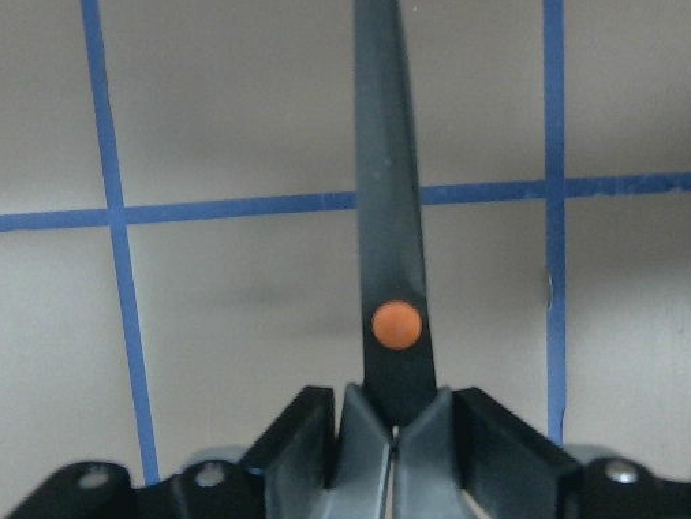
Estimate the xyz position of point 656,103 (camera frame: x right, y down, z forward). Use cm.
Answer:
(15.9, -8.0, 32.3)

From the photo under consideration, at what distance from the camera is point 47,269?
36.6 cm

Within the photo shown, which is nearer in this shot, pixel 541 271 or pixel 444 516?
pixel 444 516

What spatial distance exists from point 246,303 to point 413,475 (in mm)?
237

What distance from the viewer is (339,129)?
0.340m

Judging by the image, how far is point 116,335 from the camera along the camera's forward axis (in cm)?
36.7

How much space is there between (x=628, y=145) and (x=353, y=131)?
0.470 ft

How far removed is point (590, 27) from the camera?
322 millimetres

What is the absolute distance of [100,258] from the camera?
36.2 cm

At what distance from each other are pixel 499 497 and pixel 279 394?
0.249 m

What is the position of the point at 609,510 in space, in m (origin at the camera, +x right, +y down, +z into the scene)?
(0.038, 0.036, 0.091)

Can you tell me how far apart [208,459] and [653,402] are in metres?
0.304

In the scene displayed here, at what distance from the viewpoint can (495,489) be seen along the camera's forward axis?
0.125 metres

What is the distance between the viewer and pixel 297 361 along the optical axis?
0.357 m

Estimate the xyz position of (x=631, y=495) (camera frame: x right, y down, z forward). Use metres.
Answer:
(0.043, 0.035, 0.094)

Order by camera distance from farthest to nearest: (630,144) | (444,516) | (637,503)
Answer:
(630,144) > (444,516) > (637,503)

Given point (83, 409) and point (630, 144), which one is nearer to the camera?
point (630, 144)

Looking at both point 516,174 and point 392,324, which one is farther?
point 516,174

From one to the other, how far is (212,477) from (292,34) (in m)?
0.281

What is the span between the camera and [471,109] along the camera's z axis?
33.2cm

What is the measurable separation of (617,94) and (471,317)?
13.8 cm

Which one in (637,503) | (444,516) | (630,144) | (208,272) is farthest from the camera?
(208,272)

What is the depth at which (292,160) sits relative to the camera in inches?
13.54
